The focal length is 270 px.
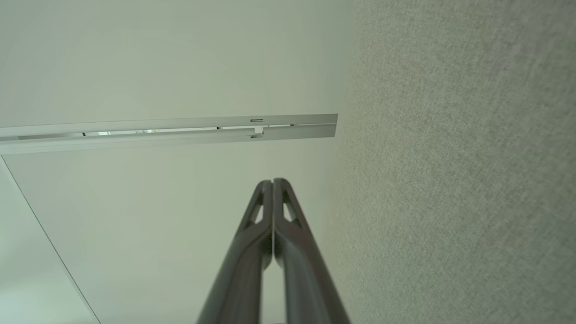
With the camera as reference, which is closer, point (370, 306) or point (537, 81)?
point (537, 81)

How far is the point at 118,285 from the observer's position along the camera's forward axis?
3.476 ft

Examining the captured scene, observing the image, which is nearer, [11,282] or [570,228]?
[570,228]

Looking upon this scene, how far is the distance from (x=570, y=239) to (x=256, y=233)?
13.1 centimetres

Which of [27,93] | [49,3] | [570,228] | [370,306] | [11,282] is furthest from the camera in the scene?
[11,282]

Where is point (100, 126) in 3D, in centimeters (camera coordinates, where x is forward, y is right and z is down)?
(72.2, -52.7, -10.1)

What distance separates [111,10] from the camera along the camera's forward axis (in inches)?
23.30

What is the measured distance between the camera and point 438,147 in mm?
192

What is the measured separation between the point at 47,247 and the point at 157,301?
1.602 feet

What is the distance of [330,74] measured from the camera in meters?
0.730

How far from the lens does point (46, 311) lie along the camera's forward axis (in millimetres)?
1086

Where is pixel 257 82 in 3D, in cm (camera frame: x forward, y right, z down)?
(71.9, -8.0, -20.9)

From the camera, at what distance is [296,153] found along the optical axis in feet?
2.768

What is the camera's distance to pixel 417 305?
22.1 cm

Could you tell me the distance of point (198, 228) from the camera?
960mm

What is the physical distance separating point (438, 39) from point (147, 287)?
50.50 inches

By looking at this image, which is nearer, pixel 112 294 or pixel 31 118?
pixel 31 118

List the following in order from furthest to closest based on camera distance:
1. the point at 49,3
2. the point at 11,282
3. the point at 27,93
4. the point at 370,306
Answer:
the point at 11,282 → the point at 27,93 → the point at 49,3 → the point at 370,306

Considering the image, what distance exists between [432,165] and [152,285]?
1.218 meters

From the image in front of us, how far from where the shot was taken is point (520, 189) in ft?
0.449

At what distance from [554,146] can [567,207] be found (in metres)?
0.026

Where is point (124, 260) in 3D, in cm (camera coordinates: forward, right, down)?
(99.5, -63.4, 38.2)

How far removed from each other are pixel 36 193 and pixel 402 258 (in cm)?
107.1
